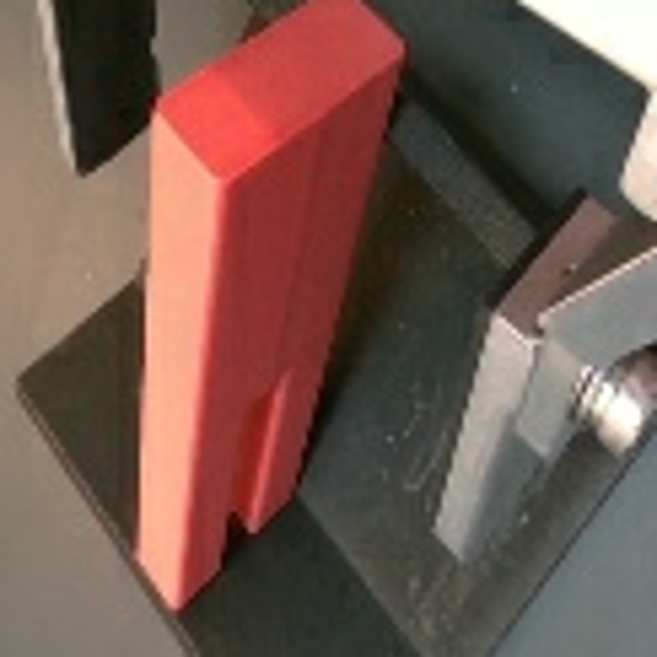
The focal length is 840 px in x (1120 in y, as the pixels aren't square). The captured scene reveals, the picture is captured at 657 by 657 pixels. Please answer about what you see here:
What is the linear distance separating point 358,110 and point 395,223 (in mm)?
68

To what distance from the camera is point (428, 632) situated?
19.6 centimetres

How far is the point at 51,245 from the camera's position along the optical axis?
0.255 metres

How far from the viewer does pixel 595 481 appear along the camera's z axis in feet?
0.593

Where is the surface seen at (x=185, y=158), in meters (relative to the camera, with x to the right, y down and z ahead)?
(-0.020, -0.017, 0.117)

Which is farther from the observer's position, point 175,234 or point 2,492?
point 2,492

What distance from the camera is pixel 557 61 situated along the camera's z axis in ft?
0.628

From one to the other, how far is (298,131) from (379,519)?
98 millimetres

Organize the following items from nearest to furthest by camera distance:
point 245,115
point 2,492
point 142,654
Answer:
point 245,115, point 142,654, point 2,492

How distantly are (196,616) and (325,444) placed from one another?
45 mm

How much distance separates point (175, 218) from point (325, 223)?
0.030 metres

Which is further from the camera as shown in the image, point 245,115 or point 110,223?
point 110,223

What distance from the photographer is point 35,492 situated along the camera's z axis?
0.260m

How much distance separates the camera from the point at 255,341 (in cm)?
14.7

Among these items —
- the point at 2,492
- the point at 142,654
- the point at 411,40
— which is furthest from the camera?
the point at 2,492

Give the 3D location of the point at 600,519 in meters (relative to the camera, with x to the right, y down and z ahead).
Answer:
(0.058, 0.031, 0.187)

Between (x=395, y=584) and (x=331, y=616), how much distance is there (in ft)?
0.054

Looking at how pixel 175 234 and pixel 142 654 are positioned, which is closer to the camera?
pixel 175 234

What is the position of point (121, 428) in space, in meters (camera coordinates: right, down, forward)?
(-0.053, 0.019, 0.211)

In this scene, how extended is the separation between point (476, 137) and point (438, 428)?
50 millimetres

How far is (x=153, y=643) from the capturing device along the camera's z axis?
0.240 metres

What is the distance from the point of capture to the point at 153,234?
0.425 feet

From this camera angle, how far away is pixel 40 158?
0.257 meters
